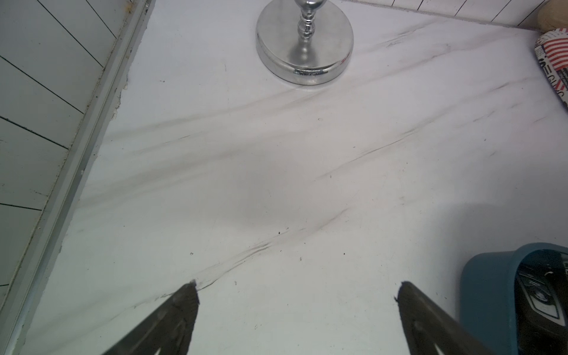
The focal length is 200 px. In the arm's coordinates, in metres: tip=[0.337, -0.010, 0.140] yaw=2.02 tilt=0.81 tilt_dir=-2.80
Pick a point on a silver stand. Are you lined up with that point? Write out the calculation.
Silver stand: at (304, 43)
Going straight down, the gripper lands at: (277, 268)
Offset right in the image ≈ 0.033 m
Offset up in the image ≈ 0.276 m
Image right, in the arm's axes = (cos(yaw), sin(yaw)) = (cos(2.02), sin(2.02)) = (-0.434, 0.901)
Image up, in the arm's axes = (-sin(yaw), cos(yaw)) = (-0.901, -0.434)
Move = offset right × image right + offset up × image up = 0.033 × (-0.434, 0.901) + 0.276 × (-0.901, -0.434) = (-0.263, -0.090) m
New position = tip + move = (0.337, -0.010) + (-0.263, -0.090) = (0.074, -0.100) m
Length of the move = √((-0.263)² + (-0.090)²) = 0.278 m
Lined up (within 0.02 m)? 0.278 ≥ 0.02, so no
